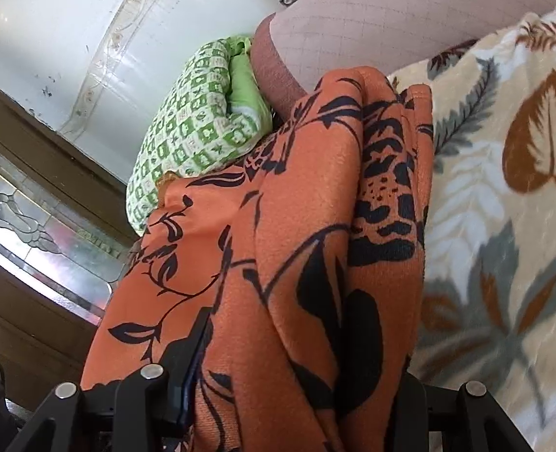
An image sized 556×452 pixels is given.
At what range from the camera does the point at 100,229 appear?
3.464ft

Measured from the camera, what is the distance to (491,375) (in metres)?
0.14

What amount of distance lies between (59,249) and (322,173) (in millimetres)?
1171

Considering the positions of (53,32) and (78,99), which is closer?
(53,32)

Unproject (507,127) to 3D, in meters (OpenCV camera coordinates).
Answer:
(0.230, -0.100, 0.223)

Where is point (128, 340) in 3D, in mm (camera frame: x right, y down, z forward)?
(-90, 69, 154)

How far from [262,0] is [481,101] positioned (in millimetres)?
636

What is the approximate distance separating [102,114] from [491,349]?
1.31m

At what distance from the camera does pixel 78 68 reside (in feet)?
2.73

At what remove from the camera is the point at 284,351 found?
6.4cm

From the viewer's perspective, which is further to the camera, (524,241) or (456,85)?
(456,85)

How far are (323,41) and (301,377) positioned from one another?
1.756 ft

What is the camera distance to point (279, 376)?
0.06 m

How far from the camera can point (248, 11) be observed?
654 mm

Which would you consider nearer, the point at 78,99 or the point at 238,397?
the point at 238,397

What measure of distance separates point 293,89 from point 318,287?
534mm

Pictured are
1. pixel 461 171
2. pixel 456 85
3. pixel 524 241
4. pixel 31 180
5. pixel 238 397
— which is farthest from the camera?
pixel 31 180

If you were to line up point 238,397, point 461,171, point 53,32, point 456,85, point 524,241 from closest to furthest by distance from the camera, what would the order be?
point 238,397
point 524,241
point 461,171
point 456,85
point 53,32

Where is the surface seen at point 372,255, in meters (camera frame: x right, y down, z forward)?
(0.027, 0.008, 0.084)

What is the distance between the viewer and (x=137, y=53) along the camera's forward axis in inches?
30.80

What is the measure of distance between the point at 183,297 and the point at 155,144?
0.58m

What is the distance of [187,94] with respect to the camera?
0.59m

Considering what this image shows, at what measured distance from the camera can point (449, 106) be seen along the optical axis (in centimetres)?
29.8
